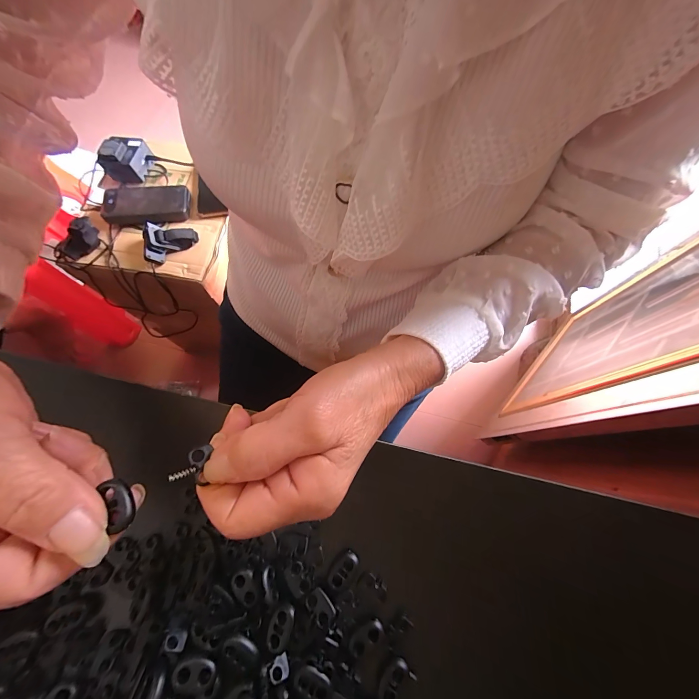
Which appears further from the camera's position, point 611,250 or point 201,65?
point 611,250

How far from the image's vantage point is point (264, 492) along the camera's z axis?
135mm

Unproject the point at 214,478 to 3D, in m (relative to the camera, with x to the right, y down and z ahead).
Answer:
(-0.062, 0.059, 0.139)

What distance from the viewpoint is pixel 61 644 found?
169 millimetres

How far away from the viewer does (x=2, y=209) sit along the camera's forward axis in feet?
0.589

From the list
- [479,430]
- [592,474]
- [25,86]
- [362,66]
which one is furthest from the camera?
[479,430]

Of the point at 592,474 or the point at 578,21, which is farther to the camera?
the point at 592,474

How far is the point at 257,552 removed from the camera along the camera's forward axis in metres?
0.184

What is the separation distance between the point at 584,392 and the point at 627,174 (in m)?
0.420

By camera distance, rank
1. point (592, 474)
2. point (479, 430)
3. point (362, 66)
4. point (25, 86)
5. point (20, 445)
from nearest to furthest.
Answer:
1. point (20, 445)
2. point (362, 66)
3. point (25, 86)
4. point (592, 474)
5. point (479, 430)

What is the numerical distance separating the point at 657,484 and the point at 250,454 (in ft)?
1.735

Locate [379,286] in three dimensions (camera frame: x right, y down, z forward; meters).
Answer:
(0.028, -0.058, 0.280)

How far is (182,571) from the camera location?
180 millimetres

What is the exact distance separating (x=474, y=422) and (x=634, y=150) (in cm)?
77.7

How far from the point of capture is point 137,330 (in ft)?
3.439

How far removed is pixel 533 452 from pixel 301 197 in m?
0.720

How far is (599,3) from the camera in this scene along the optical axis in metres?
0.122

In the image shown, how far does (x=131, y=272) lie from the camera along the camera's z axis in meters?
0.561

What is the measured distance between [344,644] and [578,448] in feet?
1.968

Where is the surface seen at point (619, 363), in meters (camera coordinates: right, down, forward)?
(0.424, 0.021, 0.475)

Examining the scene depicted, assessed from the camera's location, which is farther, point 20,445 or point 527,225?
point 527,225

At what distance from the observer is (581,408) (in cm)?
46.9

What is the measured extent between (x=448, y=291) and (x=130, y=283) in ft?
2.014
